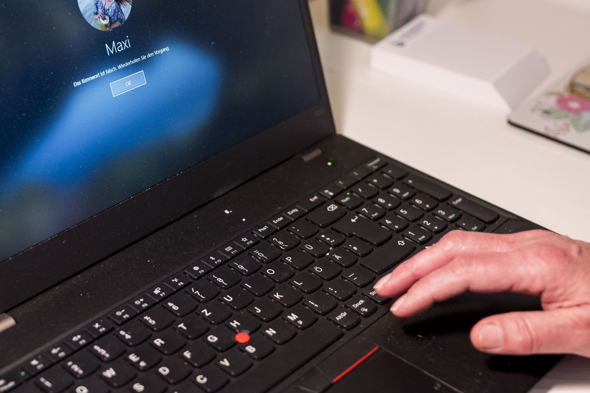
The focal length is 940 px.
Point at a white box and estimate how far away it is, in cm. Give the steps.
Pixel: (461, 60)
Opposite edges: (376, 45), (546, 76)
Size in the image = √((546 - 376)² + (76 - 45)²) = 173 px
Actual size ≈ 12.9 cm
Depth = focal length · actual size / size in the image = 940 · 12.9 / 173 = 70.1 cm
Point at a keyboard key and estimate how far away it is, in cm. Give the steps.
Pixel: (362, 229)
Opposite edges: (336, 222), (390, 237)
Size in the image = √((390 - 336)² + (237 - 222)²) = 56 px
Actual size ≈ 3.2 cm
Depth = focal length · actual size / size in the image = 940 · 3.2 / 56 = 53.7 cm
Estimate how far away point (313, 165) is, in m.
0.593
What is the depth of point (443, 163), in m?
0.620
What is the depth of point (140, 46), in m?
0.516
